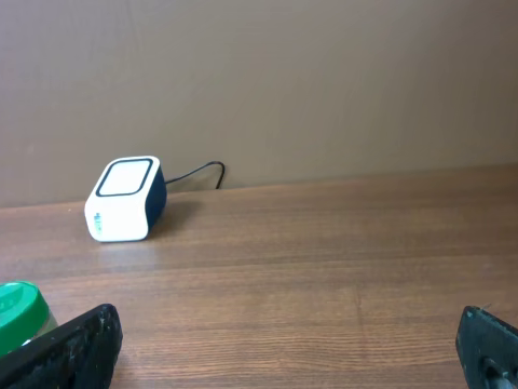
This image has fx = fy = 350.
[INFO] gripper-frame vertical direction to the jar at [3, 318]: Down.
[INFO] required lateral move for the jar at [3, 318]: Left.
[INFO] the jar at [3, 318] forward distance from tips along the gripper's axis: 119 mm.
